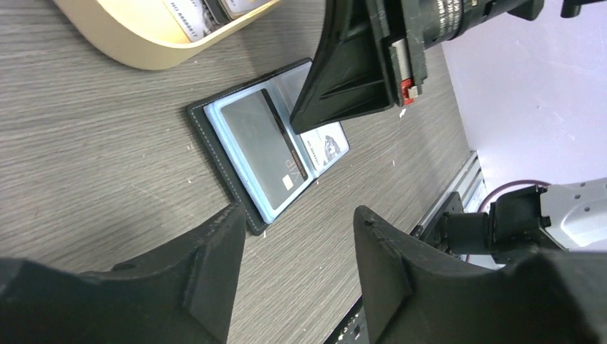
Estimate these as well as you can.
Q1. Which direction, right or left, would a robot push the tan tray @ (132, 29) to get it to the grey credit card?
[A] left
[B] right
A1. B

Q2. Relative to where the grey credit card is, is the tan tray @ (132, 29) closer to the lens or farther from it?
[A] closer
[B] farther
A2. A

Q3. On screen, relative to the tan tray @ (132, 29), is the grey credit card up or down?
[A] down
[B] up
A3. A

